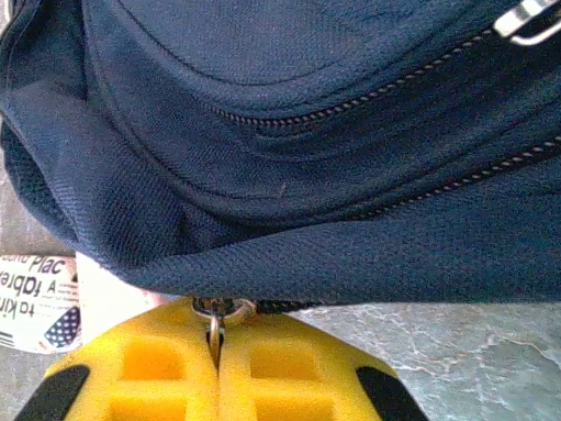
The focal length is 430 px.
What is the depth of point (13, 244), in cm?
36.2
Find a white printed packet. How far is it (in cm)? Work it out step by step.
Pixel: (18, 300)
Edges: (19, 255), (19, 350)
Apparent size = 350 − 255 = 95 px
Physical size ≈ 6.1 cm
Depth = focal length × physical size / apparent size = 430 × 6.1 / 95 = 27.6 cm
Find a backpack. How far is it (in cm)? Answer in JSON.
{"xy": [262, 99], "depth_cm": 10.4}
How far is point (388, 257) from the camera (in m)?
0.08
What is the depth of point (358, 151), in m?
0.11
